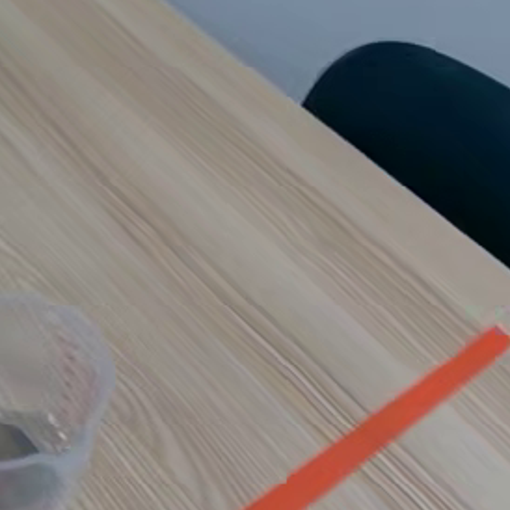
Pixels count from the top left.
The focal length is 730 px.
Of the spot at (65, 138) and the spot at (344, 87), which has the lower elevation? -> spot at (65, 138)
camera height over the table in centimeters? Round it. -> 35
